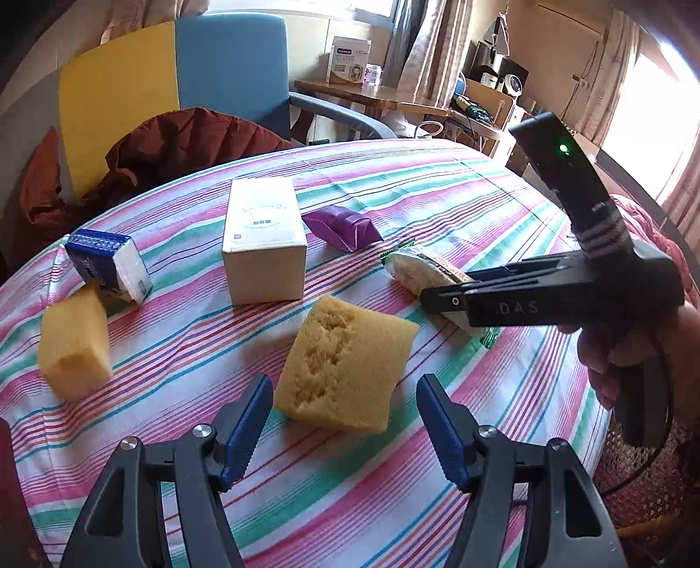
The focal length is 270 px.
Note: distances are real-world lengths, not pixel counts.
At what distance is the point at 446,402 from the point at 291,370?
2.96 inches

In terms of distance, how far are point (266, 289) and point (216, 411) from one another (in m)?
0.084

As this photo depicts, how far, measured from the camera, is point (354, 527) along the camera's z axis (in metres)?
0.103

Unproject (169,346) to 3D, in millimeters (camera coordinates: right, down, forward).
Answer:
(-114, 27, 148)

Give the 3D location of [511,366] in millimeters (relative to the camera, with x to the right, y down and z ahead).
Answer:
(133, 49, 178)

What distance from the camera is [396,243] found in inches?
9.81

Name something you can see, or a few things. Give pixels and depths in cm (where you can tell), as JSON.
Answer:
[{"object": "blue-white carton", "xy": [109, 266]}, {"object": "large yellow sponge", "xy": [345, 367], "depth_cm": 13.5}]

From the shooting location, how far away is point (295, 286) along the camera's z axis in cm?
17.8

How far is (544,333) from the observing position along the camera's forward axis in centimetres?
20.5

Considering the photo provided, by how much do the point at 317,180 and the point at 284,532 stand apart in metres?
0.338

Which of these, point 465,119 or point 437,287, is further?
point 465,119

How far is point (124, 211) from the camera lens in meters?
0.227

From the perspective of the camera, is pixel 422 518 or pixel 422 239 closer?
pixel 422 518

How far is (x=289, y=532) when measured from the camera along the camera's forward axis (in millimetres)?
96

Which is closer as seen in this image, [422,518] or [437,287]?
[422,518]

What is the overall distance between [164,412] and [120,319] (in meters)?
0.087

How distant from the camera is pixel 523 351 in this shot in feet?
0.620

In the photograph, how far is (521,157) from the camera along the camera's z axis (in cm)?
181.1
